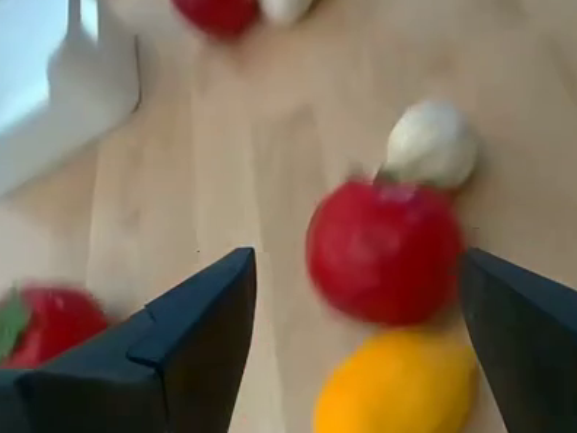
Which way in the image, up or down, should the robot move the yellow lemon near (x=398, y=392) to put it at the garlic bulb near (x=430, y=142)?
=> up
Is the red tomato near (x=385, y=232) positioned more than 10 mm off the gripper's forward line of sight? Answer yes or no.
=> yes
Along the image's horizontal axis, which side of the jaws does the garlic bulb fall on?
=> right
Is the yellow lemon right of the claw? Answer yes or no.
=> yes
